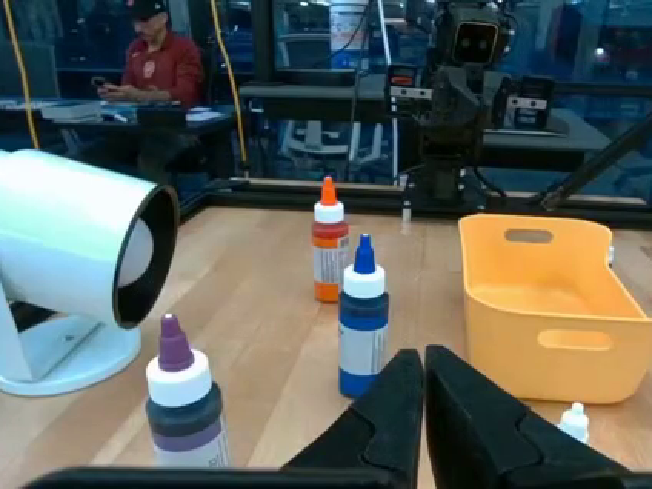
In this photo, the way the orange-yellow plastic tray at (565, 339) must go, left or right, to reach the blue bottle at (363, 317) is left.
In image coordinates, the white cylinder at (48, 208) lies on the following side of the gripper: left.
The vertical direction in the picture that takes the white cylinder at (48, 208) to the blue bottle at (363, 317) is down.
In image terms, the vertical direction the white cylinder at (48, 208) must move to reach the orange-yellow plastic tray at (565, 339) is down.
